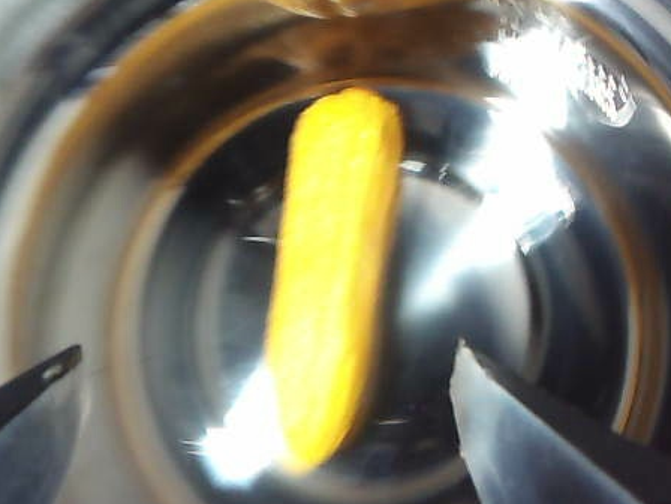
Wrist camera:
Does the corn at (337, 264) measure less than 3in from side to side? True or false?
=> true
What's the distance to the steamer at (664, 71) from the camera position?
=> 18.6cm
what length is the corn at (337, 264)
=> 13.1cm
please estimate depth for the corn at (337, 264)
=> 22.4cm
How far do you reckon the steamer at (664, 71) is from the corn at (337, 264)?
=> 10.9cm
